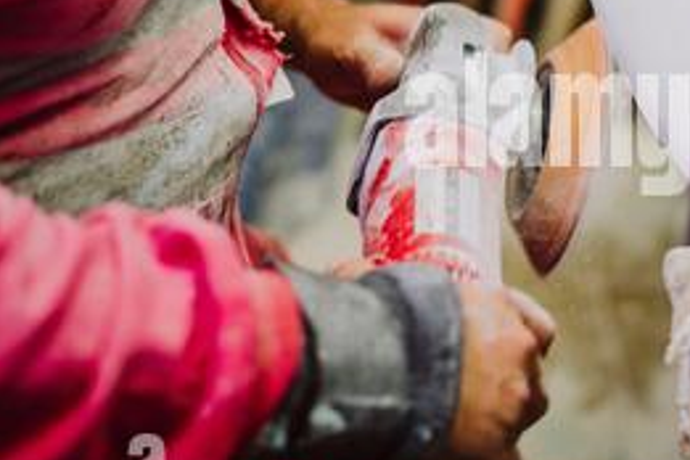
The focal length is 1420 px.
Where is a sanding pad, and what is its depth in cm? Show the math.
Position in the image: (561, 146)
Edges: (535, 268), (590, 22)
Span in pixels = √((590 - 535)² + (268 - 22)²) = 252 px
Real span ≈ 17.5 cm
Distance = focal length · real span / span in pixels = 1420 · 17.5 / 252 = 98.6 cm
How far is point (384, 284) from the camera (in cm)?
77.5
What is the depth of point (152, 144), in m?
0.869
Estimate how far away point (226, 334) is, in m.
0.707
